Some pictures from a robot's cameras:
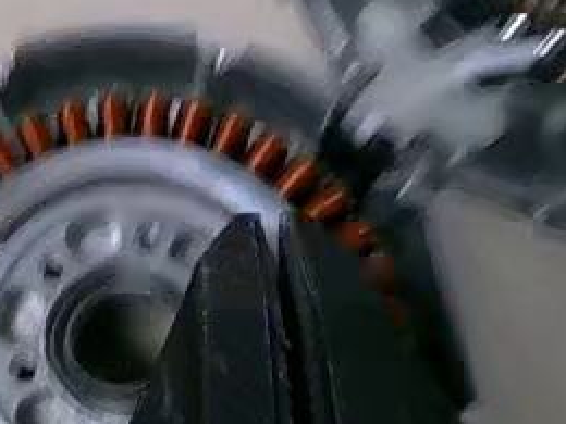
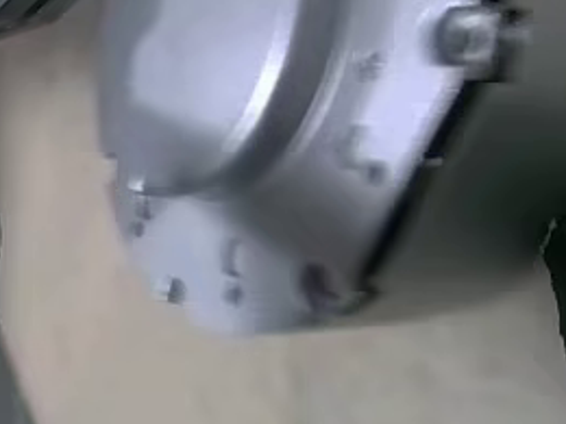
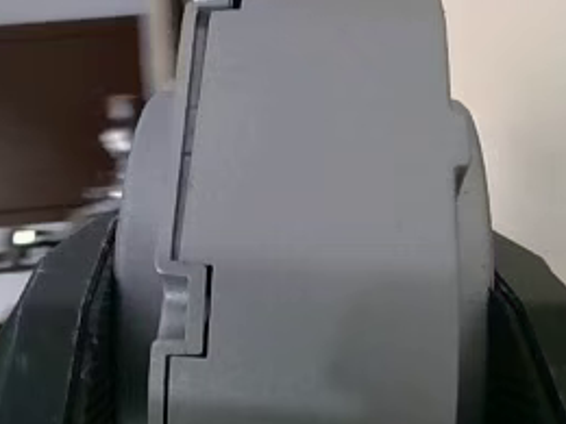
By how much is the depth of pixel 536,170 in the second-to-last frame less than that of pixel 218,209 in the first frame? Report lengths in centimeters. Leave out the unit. 2.0
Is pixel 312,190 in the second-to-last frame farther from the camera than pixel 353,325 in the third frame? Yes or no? Yes
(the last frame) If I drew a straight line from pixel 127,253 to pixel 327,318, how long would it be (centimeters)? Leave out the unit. 1.9
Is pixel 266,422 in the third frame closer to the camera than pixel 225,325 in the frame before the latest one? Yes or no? Yes
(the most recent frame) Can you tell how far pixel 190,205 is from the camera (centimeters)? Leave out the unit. 7.6
